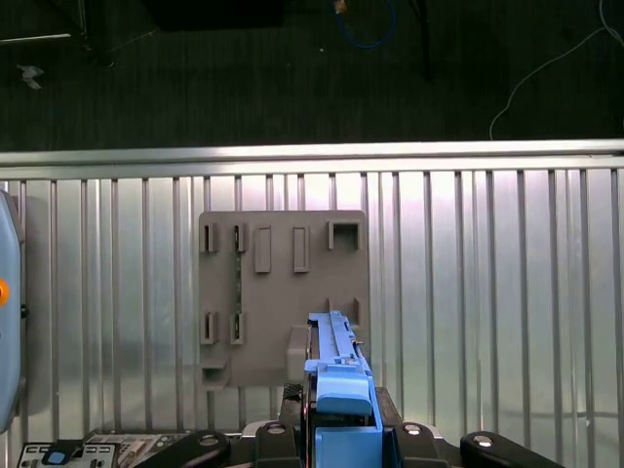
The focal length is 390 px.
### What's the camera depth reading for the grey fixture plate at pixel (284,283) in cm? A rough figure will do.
47 centimeters.

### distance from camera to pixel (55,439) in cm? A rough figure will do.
48 centimeters.

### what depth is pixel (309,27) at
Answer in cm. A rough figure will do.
130 centimeters.

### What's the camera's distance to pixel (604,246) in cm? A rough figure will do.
49 centimeters.

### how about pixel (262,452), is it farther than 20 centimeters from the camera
No.

